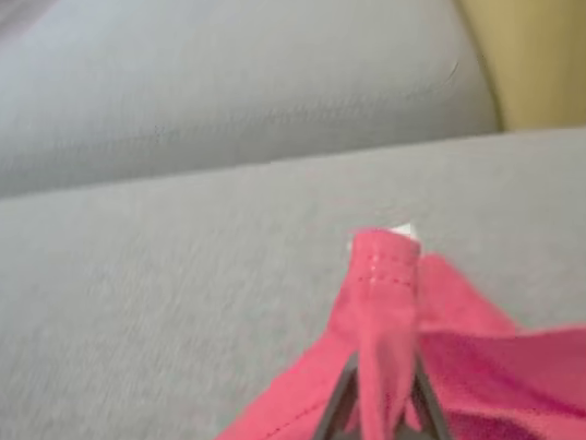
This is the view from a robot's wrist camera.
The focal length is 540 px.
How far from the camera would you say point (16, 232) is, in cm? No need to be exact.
32
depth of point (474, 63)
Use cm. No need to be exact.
50
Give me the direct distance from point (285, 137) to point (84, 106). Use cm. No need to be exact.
19
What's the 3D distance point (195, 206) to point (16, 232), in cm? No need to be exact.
10
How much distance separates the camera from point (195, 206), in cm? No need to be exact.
30
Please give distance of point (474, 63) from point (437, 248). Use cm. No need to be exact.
34
